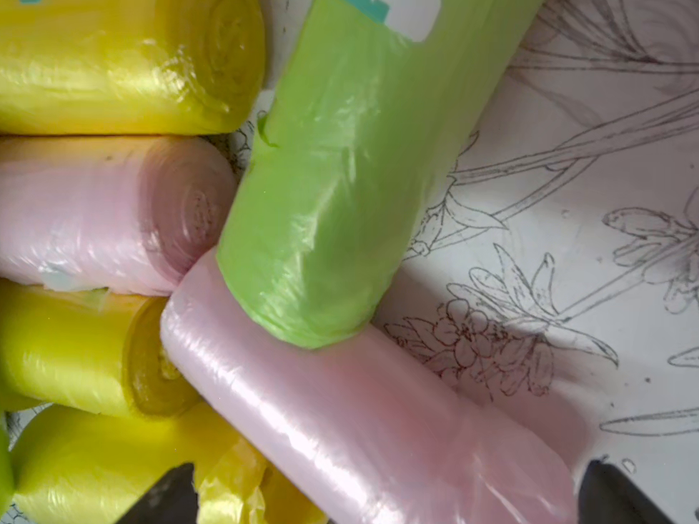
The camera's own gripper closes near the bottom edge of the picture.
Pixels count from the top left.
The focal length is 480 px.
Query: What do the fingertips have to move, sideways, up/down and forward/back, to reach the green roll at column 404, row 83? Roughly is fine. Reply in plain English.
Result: The displacement from the fingertips to the green roll at column 404, row 83 in the end-effector frame is 0 inches right, 3 inches up and 2 inches forward.
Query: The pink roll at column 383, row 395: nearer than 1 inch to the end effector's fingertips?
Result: no
